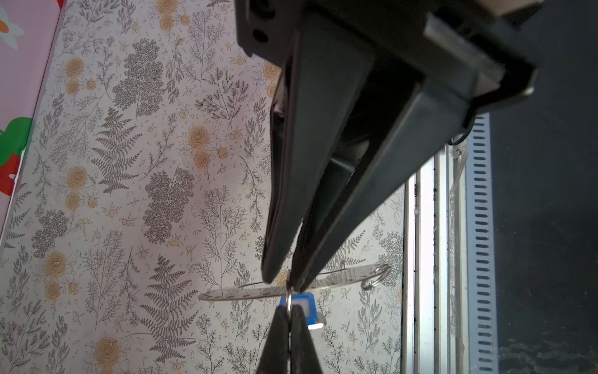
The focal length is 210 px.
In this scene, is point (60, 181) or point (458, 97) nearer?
point (458, 97)

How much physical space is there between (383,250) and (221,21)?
0.503 m

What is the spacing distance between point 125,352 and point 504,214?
2.124 ft

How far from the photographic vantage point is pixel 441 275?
0.327 meters

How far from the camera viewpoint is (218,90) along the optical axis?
0.395m

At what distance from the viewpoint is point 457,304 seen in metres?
0.319

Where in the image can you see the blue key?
(307,307)

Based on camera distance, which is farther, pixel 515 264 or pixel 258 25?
pixel 515 264

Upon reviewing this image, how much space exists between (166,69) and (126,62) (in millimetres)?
85

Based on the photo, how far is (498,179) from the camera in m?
0.338

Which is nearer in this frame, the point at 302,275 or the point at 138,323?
the point at 302,275

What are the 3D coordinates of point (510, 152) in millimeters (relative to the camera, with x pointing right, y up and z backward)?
(362, 68, -342)

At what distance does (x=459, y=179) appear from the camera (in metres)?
0.342

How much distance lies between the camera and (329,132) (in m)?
0.061

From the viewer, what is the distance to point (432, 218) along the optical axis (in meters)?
0.343

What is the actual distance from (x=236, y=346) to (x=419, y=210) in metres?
0.359

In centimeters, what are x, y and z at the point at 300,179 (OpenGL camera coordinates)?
(0.3, 0.5, -6.7)

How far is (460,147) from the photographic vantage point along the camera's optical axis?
1.133 ft
